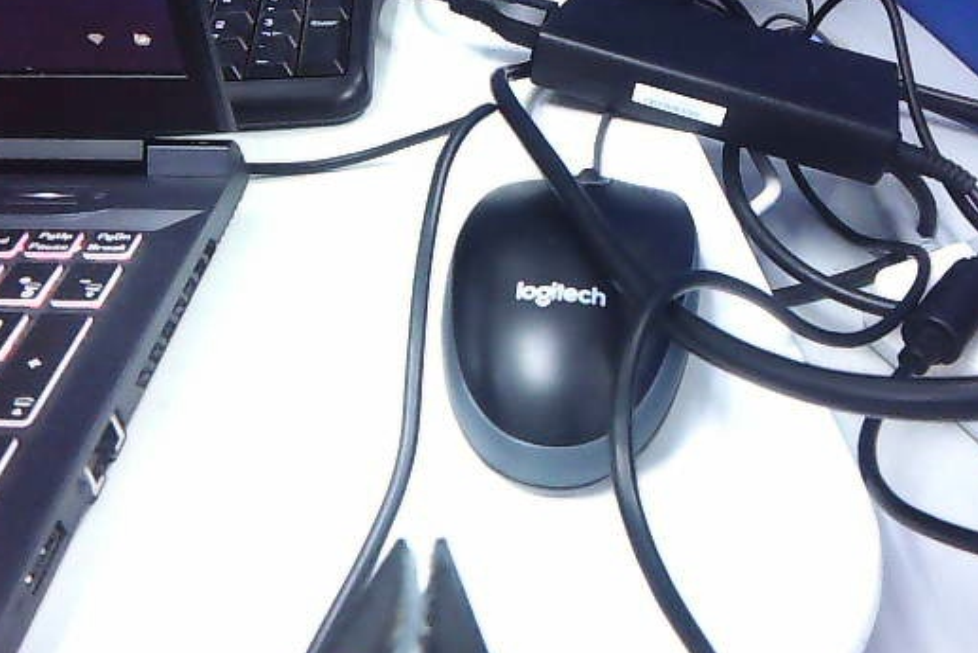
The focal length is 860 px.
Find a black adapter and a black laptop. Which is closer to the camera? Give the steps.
Black adapter: at (646, 57), depth ≈ 30.4 cm
Black laptop: at (53, 231), depth ≈ 23.8 cm
Depths: 23.8 < 30.4
Closer: black laptop
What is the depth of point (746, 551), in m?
0.173
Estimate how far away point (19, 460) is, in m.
0.178
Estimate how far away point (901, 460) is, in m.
0.268
